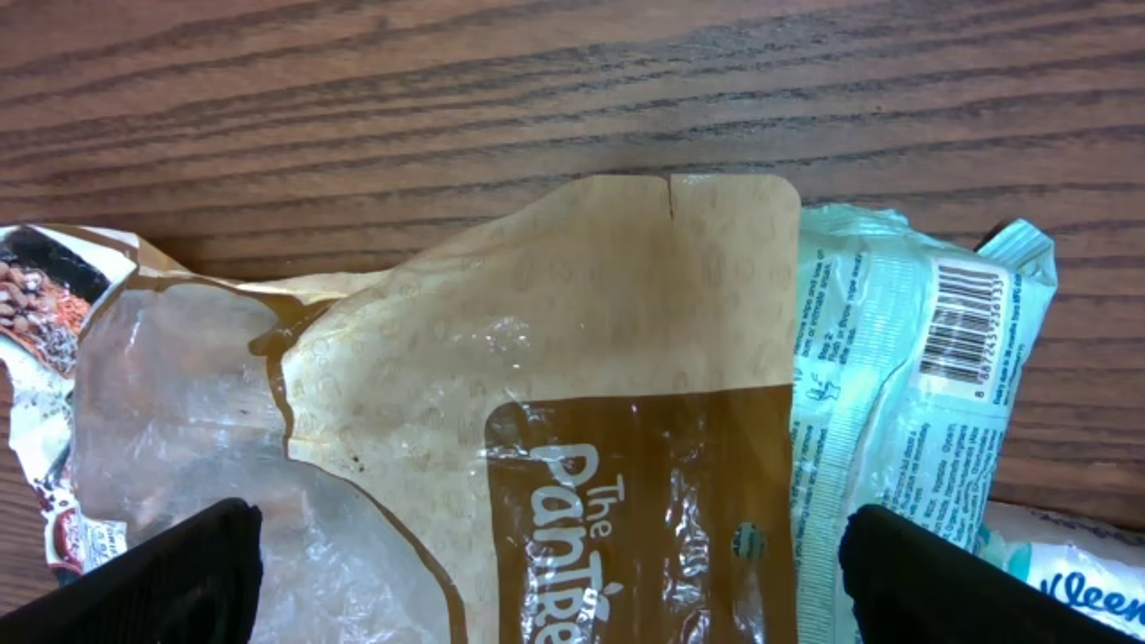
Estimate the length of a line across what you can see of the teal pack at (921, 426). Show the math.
Actual size ≈ 4.4 cm
Opposite edges: (792, 422), (1007, 430)
Apparent size = √((1007 - 792)² + (430 - 422)²) = 215 px
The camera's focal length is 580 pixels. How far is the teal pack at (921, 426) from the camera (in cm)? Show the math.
Depth = focal length · actual size / apparent size = 580 · 4.4 / 215 = 11.9 cm
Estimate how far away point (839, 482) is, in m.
0.13
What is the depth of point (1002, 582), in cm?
6.7
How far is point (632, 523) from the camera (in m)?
0.12
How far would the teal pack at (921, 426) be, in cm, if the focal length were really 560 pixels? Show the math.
Depth = focal length · actual size / apparent size = 560 · 4.4 / 215 = 11.5 cm
